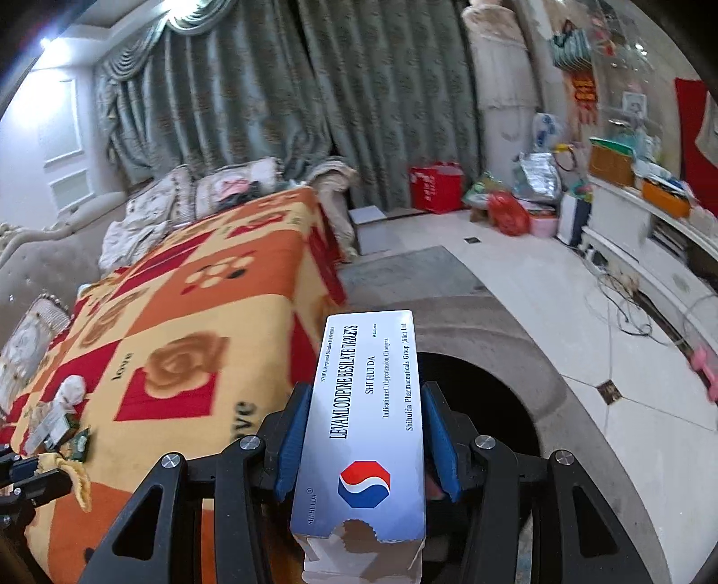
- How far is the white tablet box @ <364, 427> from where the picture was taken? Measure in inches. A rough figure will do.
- 4 inches
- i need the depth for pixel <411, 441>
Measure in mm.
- 91 millimeters
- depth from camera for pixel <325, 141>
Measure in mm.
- 1610 millimeters
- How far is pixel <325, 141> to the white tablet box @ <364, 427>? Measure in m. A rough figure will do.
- 1.98 meters
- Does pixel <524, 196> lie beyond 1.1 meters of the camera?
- yes
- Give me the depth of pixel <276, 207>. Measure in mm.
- 774 millimeters
